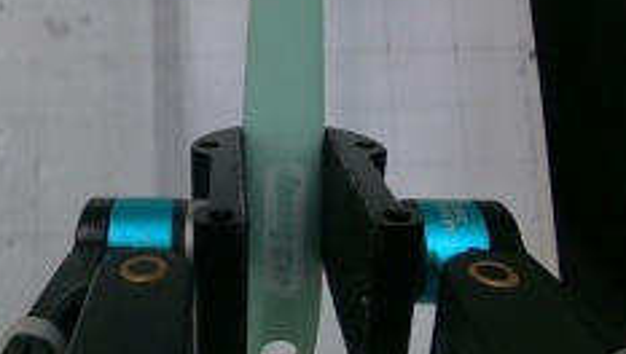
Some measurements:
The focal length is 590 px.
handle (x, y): (x=283, y=30)
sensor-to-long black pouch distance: not visible
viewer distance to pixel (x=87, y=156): 18.3 cm
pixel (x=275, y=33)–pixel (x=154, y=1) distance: 11.2 cm
